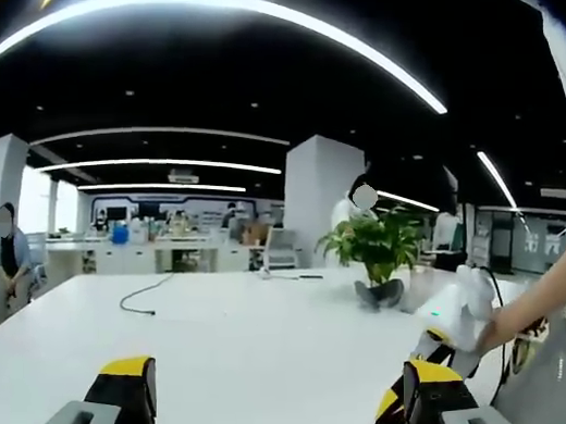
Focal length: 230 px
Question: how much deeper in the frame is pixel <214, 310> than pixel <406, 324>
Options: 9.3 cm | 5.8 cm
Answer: 9.3 cm

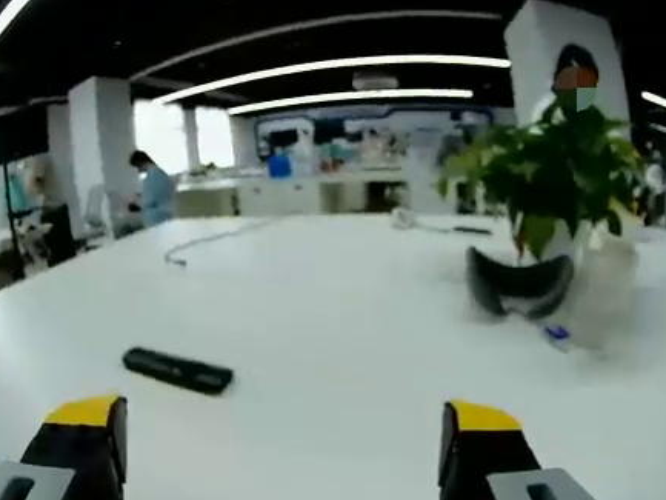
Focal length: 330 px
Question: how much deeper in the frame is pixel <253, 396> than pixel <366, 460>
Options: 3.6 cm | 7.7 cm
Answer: 7.7 cm

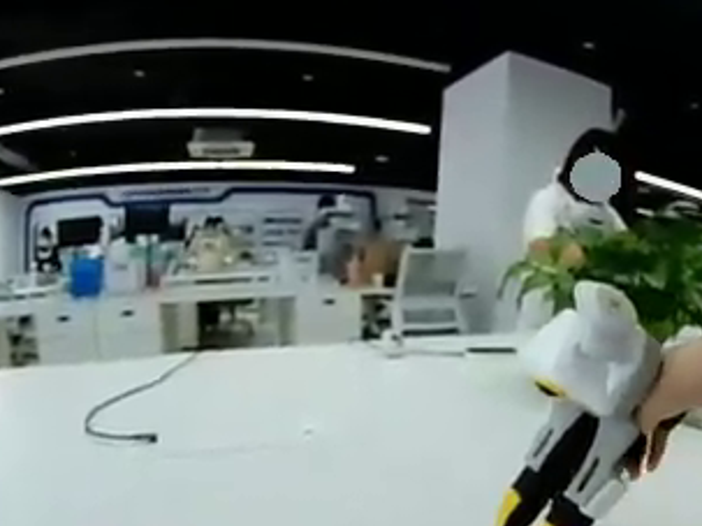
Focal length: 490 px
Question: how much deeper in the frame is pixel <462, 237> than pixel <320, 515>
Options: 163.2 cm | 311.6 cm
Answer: 311.6 cm

